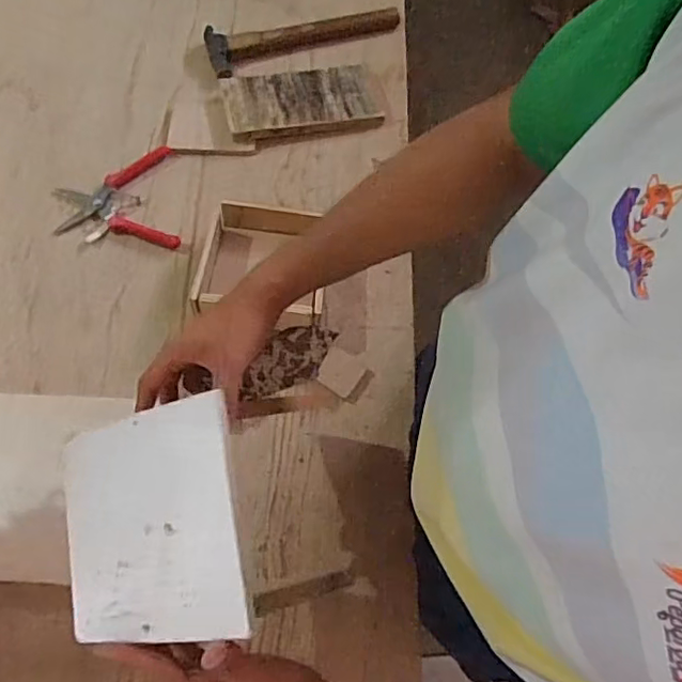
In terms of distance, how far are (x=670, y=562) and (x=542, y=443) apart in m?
0.097

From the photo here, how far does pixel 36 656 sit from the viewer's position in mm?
627

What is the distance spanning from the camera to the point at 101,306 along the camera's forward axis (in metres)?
0.762

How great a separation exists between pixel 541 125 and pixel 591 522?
9.93 inches

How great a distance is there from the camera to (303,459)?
695mm

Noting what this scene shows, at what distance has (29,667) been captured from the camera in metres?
0.624

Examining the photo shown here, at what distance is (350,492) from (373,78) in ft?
1.924

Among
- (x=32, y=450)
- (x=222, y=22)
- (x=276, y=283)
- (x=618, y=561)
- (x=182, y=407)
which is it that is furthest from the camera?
(x=222, y=22)

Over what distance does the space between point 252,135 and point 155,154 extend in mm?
136

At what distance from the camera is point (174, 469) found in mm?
440

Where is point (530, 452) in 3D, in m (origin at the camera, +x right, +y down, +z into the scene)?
(0.103, 0.060, 0.325)

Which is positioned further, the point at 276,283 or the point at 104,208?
the point at 104,208

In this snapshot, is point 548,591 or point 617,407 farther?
point 548,591

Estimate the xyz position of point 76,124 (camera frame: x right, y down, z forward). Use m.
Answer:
(-0.390, -0.321, 0.892)

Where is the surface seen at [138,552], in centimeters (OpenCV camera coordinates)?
(-14.3, 14.9, 44.7)

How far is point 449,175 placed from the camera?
0.457 meters

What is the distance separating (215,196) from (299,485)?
1.300 ft

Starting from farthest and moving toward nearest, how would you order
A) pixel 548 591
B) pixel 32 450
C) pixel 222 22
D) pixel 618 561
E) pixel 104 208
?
1. pixel 222 22
2. pixel 104 208
3. pixel 32 450
4. pixel 548 591
5. pixel 618 561

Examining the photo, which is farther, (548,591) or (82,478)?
(82,478)

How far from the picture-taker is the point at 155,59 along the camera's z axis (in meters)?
0.961

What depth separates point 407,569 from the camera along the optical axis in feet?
2.175

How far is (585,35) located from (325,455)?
1.643 feet

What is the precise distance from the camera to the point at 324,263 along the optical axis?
489 mm
